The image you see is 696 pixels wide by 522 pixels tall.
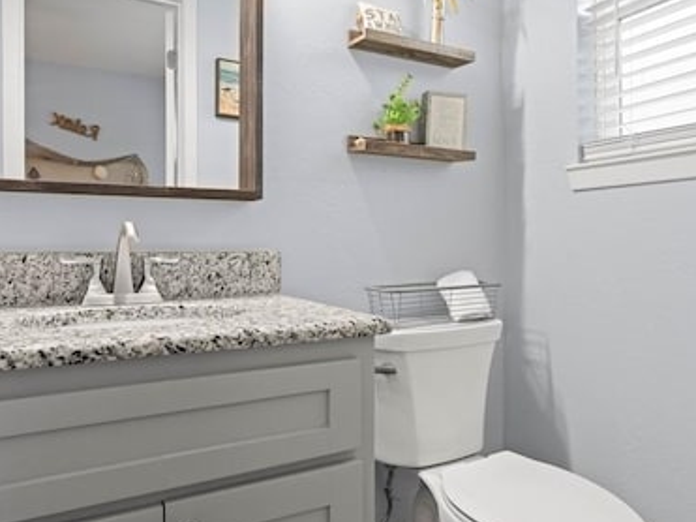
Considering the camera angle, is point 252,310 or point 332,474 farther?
point 252,310

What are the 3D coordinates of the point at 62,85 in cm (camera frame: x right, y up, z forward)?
(-65, 40, 134)

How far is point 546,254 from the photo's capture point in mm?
1814

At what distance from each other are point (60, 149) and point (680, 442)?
5.45 feet

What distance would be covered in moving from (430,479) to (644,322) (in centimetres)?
71

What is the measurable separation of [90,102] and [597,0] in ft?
4.66

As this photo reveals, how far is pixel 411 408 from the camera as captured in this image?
150cm

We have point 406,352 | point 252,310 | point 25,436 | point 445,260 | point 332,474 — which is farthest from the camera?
point 445,260

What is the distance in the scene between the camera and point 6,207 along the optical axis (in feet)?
4.24

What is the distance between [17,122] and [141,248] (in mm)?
376

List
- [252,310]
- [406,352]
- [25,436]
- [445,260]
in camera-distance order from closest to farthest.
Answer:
[25,436]
[252,310]
[406,352]
[445,260]

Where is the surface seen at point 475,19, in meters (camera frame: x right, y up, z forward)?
(0.43, 0.81, 1.91)

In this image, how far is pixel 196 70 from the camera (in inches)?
58.3

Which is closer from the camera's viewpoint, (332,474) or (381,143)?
(332,474)

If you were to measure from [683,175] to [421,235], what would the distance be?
74cm

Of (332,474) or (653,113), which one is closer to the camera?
(332,474)

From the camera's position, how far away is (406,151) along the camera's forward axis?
1.67 m

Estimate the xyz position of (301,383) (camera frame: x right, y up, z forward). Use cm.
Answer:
(-8, -21, 99)

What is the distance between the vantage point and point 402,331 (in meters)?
1.51

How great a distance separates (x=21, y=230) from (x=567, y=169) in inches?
57.6

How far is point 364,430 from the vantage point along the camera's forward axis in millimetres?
1062

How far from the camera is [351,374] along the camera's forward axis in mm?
1042

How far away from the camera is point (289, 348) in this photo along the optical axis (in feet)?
3.25
